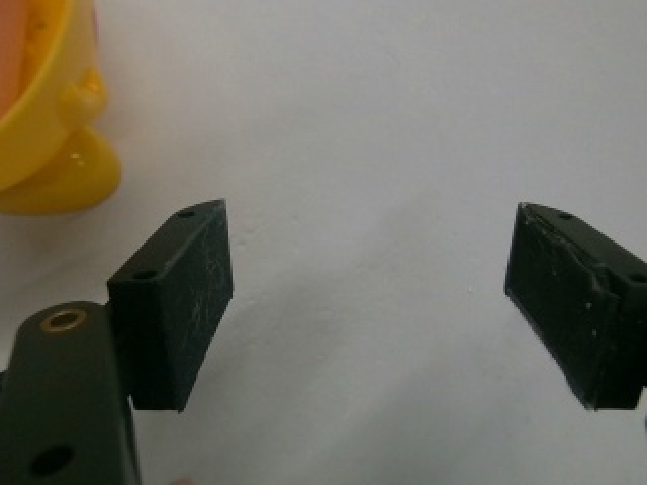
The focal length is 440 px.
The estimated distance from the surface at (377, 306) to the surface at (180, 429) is 6.5 cm.
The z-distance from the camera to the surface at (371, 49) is 19.1 cm.
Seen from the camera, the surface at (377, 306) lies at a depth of 13.8 cm.
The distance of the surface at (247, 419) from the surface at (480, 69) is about 17.4 cm.
